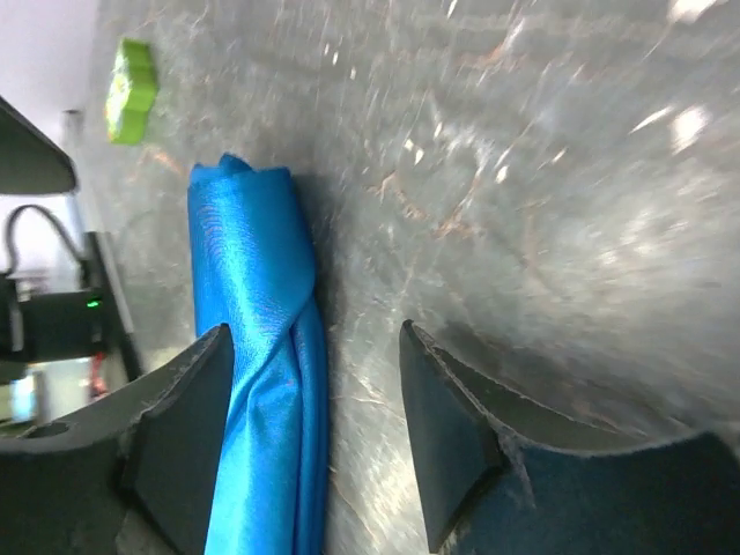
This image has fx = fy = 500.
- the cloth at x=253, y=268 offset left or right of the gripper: 2.4 centimeters to the left
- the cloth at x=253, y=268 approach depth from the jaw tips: 3.9 centimeters
